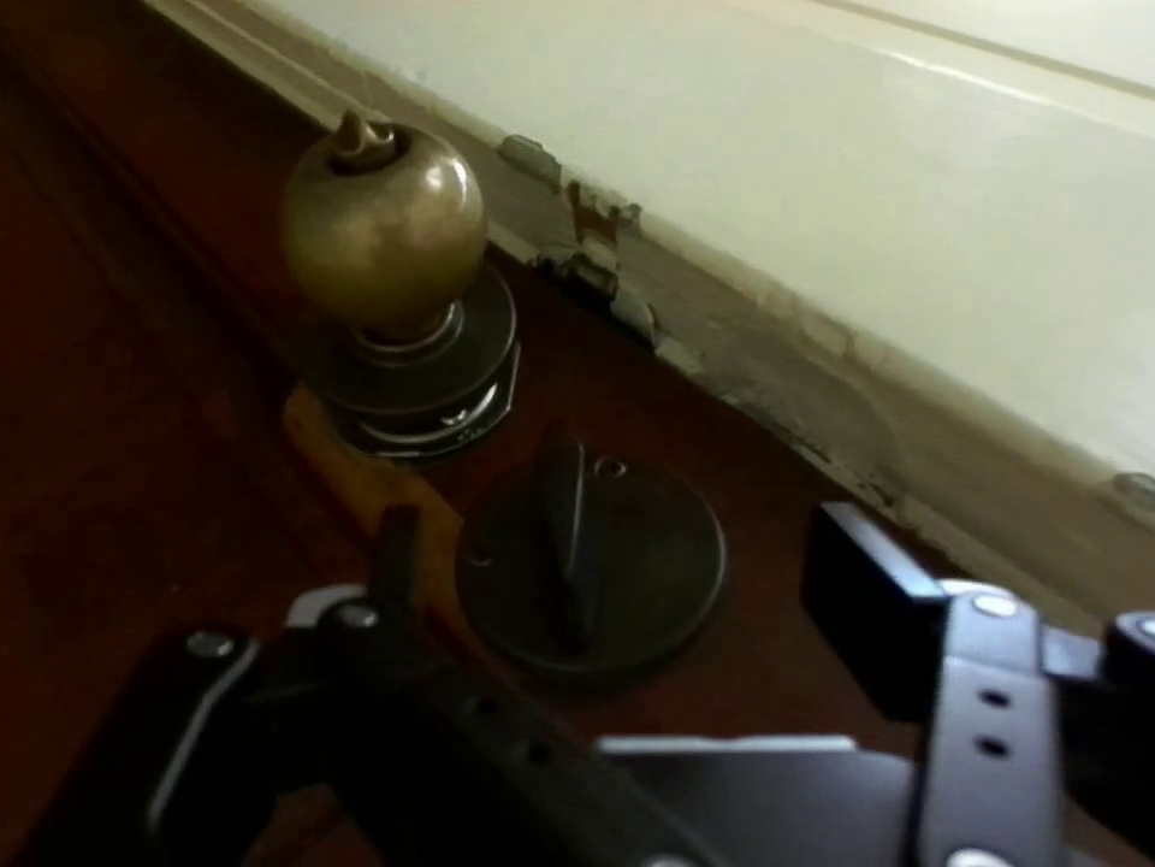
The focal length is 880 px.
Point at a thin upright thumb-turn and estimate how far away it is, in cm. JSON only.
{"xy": [569, 531], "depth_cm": 18.8}
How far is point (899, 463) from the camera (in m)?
0.213
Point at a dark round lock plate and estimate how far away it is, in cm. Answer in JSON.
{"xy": [652, 579], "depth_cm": 20.2}
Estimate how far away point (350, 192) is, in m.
0.207
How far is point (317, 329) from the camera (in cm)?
25.5
